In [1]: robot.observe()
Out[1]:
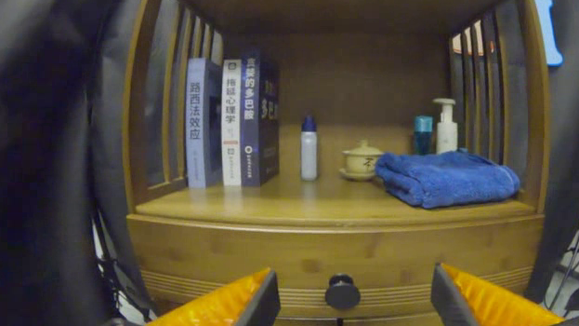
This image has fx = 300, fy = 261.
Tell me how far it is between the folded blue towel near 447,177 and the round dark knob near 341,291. about 8.0 inches
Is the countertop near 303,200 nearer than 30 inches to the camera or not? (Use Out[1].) yes
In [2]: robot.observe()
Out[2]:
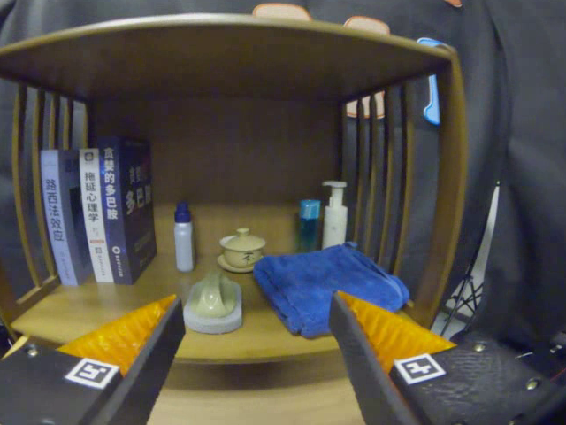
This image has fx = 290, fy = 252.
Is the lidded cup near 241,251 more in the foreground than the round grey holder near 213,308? no
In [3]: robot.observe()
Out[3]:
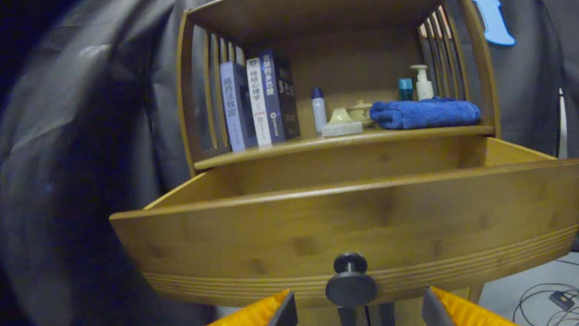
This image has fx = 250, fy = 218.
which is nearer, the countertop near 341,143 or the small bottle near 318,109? the countertop
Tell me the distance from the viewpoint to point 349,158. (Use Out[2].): about 22.3 inches
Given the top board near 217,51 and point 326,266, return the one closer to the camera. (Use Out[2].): the top board near 217,51
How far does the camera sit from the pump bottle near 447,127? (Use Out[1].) about 21.5 inches
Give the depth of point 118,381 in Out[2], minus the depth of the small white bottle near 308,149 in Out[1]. -20.3 inches
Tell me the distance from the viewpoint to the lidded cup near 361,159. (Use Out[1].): about 21.5 inches
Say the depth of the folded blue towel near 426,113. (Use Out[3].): about 14.1 inches
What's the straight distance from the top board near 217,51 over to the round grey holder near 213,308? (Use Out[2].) about 13.6 inches
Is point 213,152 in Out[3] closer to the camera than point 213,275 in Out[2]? no
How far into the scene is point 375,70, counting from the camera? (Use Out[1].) about 25.3 inches
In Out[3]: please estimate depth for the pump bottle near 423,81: about 22.0 inches
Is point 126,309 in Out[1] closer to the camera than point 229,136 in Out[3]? no
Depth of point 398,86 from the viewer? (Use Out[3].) about 23.4 inches
